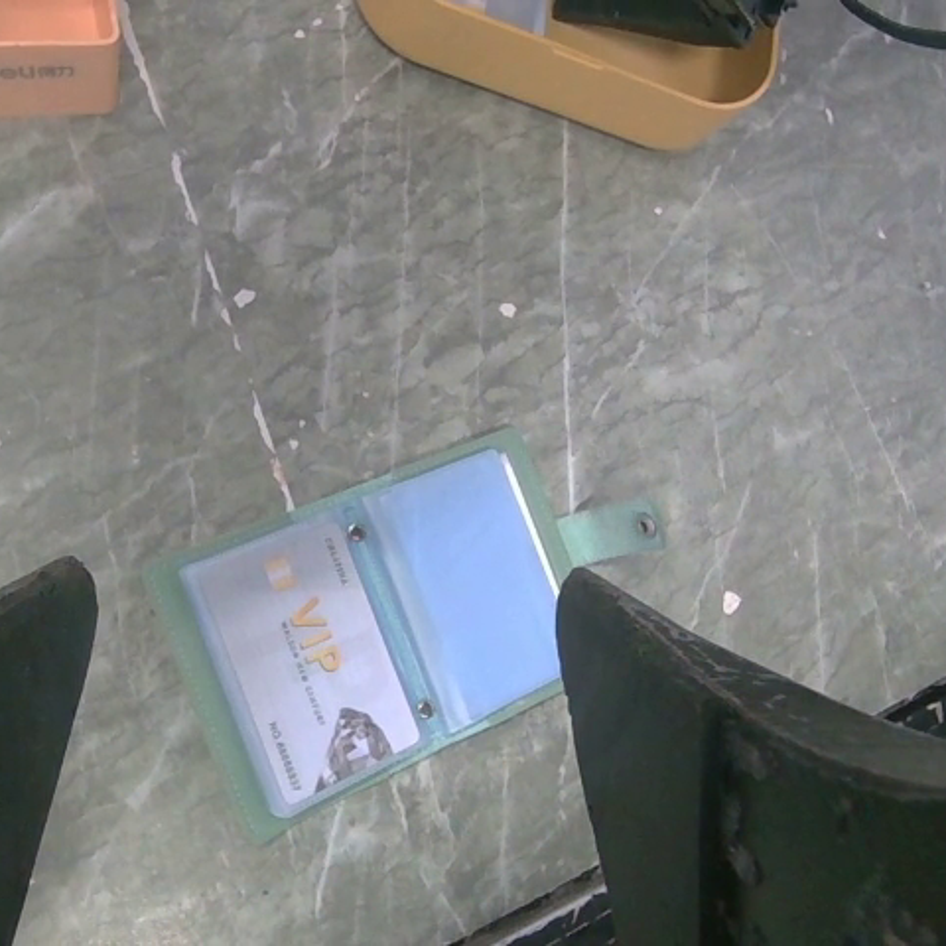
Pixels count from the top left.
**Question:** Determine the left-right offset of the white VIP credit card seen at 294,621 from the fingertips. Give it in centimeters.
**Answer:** left by 1.7 centimeters

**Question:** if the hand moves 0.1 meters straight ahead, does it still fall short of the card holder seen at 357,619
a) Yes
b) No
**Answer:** b)

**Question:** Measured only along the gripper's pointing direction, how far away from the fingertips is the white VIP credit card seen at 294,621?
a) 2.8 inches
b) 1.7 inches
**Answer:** a)

